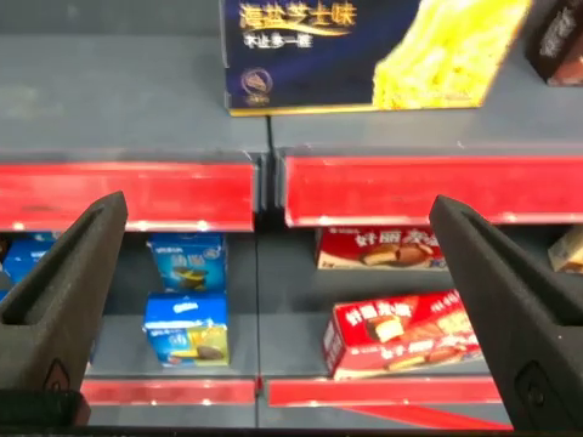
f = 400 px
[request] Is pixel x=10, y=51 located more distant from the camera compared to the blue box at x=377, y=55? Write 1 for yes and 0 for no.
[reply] 1
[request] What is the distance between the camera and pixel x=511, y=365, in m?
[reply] about 0.091 metres
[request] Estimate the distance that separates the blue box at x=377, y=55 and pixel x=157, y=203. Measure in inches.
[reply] about 5.9 inches
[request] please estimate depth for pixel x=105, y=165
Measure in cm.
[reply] about 21.8 centimetres
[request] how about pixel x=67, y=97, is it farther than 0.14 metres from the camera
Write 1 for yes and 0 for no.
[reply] 1
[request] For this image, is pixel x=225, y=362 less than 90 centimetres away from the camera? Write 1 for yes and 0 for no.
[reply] 1
